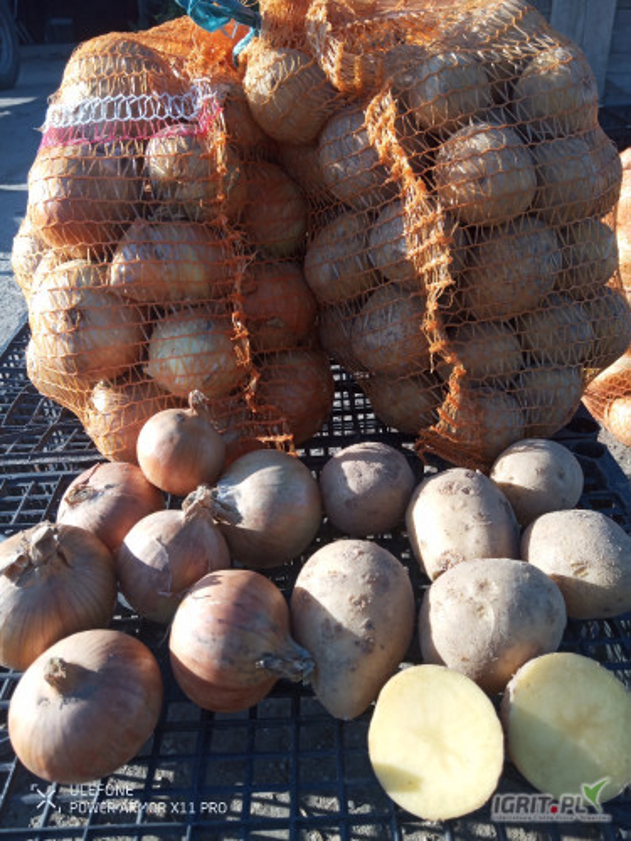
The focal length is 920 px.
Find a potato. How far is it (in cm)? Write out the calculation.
Pixel: (352, 621)
Opposite edges: (347, 719), (355, 540)
Size in the image = √((355 - 347)² + (719 - 540)²) = 179 px
Physical size ≈ 9.1 cm
Depth = focal length · physical size / size in the image = 920 · 9.1 / 179 = 46.8 cm
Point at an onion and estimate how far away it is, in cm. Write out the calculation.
Pixel: (84, 707)
Opposite edges: (26, 766), (147, 648)
Size in the image = √((147 - 26)² + (766 - 648)²) = 169 px
Physical size ≈ 7.9 cm
Depth = focal length · physical size / size in the image = 920 · 7.9 / 169 = 43.0 cm
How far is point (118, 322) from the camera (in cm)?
57.6
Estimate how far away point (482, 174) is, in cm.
53.9
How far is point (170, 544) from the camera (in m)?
0.491
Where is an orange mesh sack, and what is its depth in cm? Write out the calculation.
Pixel: (165, 244)
Opposite edges: (135, 36), (229, 456)
Size in the image = √((229 - 135)² + (456 - 36)²) = 430 px
Physical size ≈ 27.4 cm
Depth = focal length · physical size / size in the image = 920 · 27.4 / 430 = 58.6 cm
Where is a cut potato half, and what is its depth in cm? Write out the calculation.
Pixel: (436, 742)
Opposite edges: (413, 666), (456, 816)
Size in the image = √((456 - 413)² + (816 - 666)²) = 156 px
Physical size ≈ 7.3 cm
Depth = focal length · physical size / size in the image = 920 · 7.3 / 156 = 43.1 cm
